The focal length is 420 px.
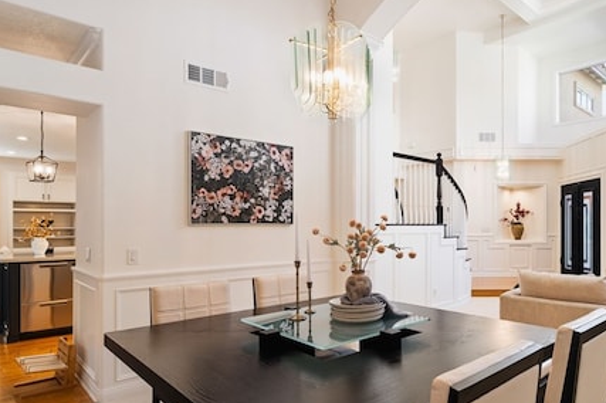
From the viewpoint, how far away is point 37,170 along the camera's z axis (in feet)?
23.7

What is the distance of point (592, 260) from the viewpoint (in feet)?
23.8

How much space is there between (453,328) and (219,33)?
3206 mm

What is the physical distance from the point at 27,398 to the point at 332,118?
3.17 metres

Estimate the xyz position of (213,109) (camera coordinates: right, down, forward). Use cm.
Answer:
(-75, -79, 388)

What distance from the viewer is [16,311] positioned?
5155 mm

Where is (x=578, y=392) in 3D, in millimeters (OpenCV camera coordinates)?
(959, 667, 1322)

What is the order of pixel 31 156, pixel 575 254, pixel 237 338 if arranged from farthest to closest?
pixel 31 156 → pixel 575 254 → pixel 237 338

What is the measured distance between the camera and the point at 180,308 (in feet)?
8.93

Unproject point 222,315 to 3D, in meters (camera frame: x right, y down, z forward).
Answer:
(-0.48, 0.71, 2.65)

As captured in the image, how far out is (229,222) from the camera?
12.8ft

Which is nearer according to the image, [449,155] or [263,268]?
[263,268]

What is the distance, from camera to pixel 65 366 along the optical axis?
363 centimetres

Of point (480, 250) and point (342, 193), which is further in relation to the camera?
point (480, 250)

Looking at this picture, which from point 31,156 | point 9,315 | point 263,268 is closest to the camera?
point 263,268

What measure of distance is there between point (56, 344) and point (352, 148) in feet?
13.0

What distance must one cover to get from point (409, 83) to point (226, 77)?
6.63m

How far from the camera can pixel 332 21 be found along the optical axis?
9.37 ft

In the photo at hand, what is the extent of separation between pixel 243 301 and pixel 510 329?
2491mm

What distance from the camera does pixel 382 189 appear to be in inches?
187

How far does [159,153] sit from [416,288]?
11.7 feet

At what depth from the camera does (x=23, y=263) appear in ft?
17.0

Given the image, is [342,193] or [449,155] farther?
[449,155]
